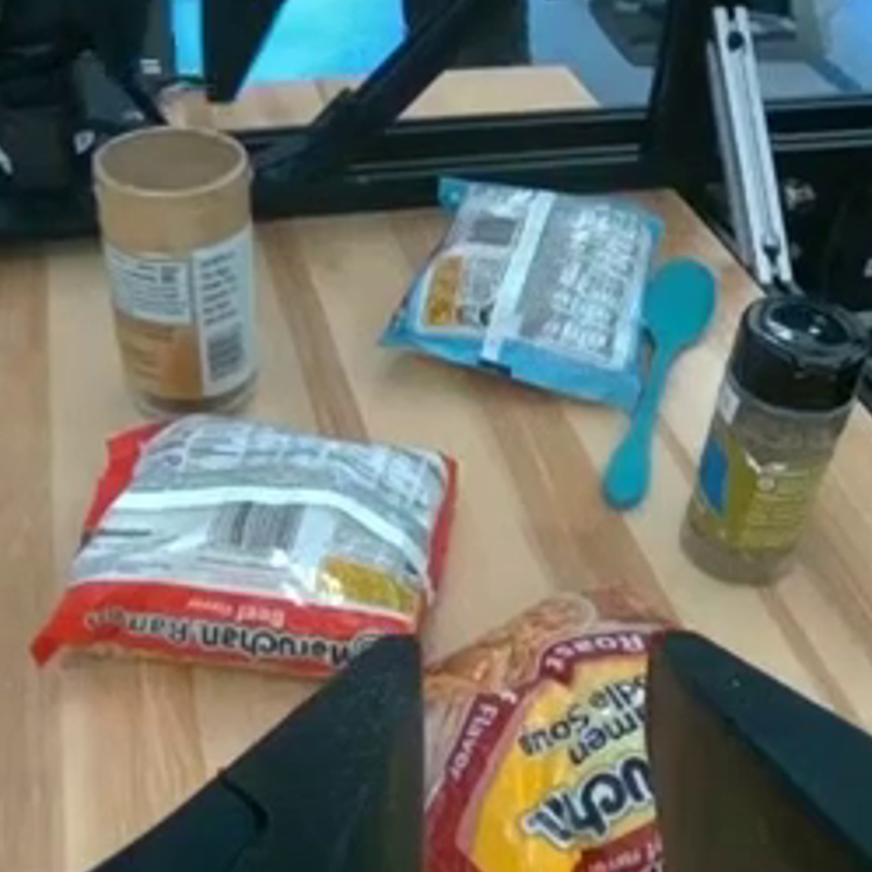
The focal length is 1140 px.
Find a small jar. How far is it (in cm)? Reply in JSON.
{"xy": [803, 341], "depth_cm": 37.8}
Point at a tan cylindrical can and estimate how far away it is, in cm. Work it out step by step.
Location: (173, 173)
Edges: (110, 272), (254, 265)
Apparent size = √((254 − 110)² + (272 − 265)²) = 144 px
Physical size ≈ 5.6 cm
Distance from the camera = focal length × physical size ÷ apparent size = 1140 × 5.6 ÷ 144 = 44.3 cm
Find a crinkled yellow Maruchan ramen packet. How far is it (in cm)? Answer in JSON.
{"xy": [548, 870], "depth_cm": 29.4}
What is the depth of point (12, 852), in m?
0.337
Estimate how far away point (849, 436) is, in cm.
51.3
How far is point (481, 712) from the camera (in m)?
0.329
